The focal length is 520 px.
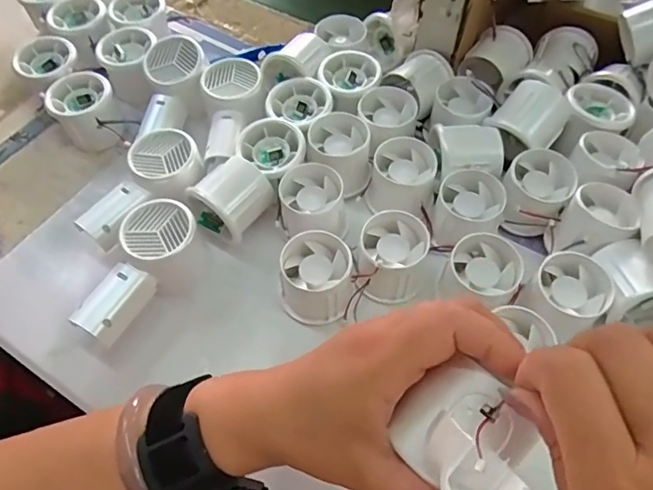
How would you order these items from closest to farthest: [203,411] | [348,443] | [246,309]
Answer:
1. [348,443]
2. [203,411]
3. [246,309]

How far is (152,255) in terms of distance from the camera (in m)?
0.376

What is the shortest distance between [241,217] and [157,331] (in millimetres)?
108

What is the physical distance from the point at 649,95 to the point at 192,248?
0.409 m

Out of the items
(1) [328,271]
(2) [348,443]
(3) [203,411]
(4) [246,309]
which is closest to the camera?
(2) [348,443]

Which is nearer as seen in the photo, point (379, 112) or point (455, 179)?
point (455, 179)

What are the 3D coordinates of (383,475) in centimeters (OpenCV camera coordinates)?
(2.5, 9.9, 22.4)

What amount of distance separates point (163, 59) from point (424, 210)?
275mm

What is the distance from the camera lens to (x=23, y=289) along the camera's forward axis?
41.5cm

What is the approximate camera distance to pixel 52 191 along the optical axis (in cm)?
46.8

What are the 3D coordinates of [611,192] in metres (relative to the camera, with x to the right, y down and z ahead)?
(0.218, -0.040, 0.399)

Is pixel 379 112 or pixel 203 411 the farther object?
pixel 379 112

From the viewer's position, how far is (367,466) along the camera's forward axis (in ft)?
0.744

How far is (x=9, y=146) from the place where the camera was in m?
0.498

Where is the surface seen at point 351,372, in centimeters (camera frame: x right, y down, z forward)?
(1.1, 5.6, 23.1)

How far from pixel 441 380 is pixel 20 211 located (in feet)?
1.297

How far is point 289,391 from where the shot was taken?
0.796ft

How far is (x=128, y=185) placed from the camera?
0.422 meters

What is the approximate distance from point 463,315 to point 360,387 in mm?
54

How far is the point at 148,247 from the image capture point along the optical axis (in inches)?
15.07

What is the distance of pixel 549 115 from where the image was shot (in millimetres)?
430

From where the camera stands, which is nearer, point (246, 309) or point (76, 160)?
point (246, 309)
